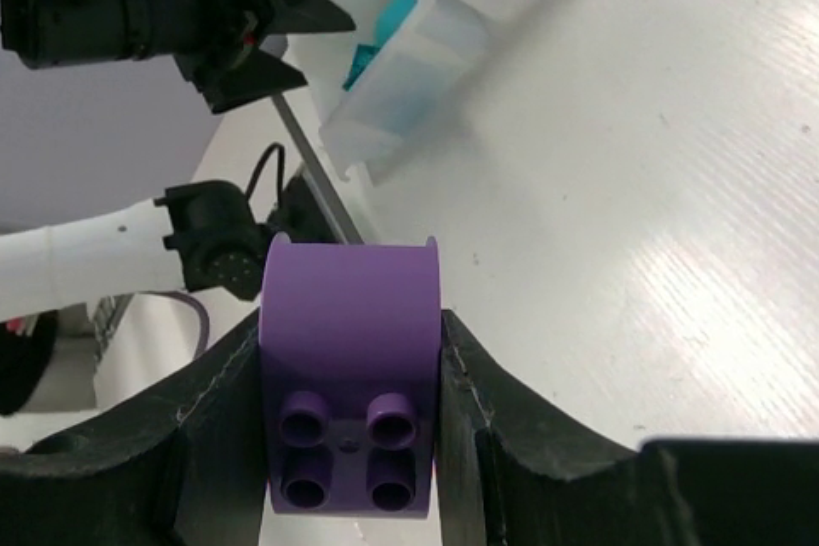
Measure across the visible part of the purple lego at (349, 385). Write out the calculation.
Physical span ≈ 5.2 cm
Edge pixels: (349, 245), (349, 514)
Span in pixels = 514 − 245 = 269 px
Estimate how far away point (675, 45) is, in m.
0.389
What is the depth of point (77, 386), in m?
1.085
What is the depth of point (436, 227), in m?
0.523
